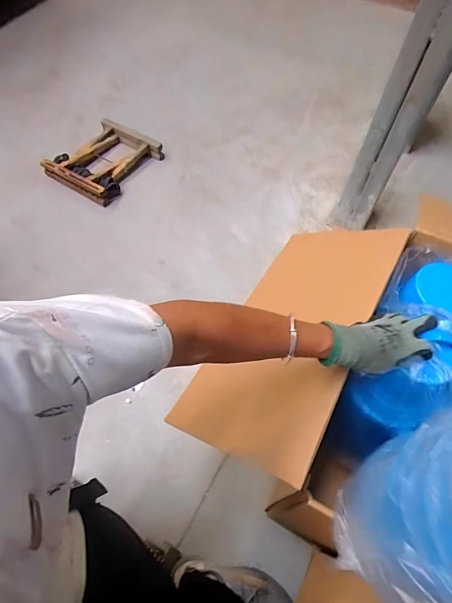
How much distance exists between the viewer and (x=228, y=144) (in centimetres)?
156.1

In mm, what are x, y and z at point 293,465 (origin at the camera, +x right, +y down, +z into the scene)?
(86, 207, 461)

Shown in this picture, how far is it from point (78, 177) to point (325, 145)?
973 millimetres

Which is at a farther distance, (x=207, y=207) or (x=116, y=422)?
(x=207, y=207)

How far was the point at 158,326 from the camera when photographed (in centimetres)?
32.1

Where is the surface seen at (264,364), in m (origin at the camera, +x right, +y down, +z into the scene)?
(0.061, 0.100, 0.583)

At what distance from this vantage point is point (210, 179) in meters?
1.397

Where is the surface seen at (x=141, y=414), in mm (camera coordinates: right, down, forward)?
(-210, 282, 909)

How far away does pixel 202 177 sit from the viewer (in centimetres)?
140.1

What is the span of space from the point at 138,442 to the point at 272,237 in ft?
2.451

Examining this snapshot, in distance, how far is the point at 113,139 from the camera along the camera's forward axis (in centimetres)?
143.8

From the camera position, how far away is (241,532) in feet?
2.516

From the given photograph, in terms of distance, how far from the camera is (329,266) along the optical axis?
0.746 meters

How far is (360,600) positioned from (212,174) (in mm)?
1294

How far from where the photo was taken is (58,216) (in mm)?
1360

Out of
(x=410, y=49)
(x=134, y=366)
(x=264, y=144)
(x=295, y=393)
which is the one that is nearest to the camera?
(x=134, y=366)

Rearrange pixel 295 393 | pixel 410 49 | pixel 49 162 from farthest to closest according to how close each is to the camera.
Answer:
pixel 49 162, pixel 410 49, pixel 295 393

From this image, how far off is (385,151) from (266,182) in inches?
18.41

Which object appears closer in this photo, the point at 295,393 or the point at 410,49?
the point at 295,393

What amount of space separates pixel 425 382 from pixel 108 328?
462 millimetres

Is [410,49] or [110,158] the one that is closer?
[410,49]

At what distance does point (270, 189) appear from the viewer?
135.6 centimetres

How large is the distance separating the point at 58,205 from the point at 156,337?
124.3cm
